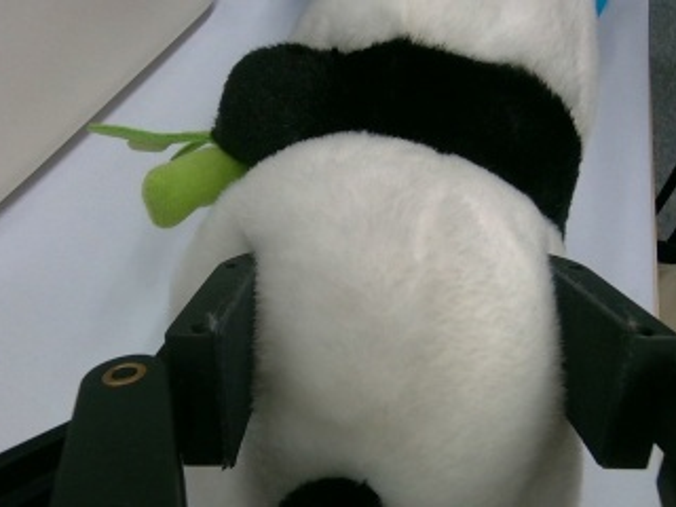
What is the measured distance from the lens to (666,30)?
1295mm

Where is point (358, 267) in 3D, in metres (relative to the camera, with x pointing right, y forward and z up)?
(0.004, 0.085, -0.003)

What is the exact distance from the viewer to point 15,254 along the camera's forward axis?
239 millimetres

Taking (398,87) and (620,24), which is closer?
(398,87)

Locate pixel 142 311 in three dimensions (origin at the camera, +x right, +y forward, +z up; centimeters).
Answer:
(-9.3, 22.3, -2.8)

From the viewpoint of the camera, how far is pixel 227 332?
0.074 metres

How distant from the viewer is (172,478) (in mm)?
48

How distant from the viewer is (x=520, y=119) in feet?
0.409

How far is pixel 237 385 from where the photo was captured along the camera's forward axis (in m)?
0.079

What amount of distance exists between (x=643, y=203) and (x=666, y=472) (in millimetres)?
223

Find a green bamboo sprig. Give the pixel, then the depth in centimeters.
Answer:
(180, 182), 11.6 centimeters

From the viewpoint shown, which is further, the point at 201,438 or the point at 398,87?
the point at 398,87

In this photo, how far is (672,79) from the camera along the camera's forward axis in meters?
1.204

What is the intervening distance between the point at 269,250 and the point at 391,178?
0.094ft

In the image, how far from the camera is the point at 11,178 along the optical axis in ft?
0.806

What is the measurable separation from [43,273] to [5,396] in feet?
0.195

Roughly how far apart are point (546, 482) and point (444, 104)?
0.313 ft

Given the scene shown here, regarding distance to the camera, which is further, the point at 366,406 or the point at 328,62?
the point at 328,62
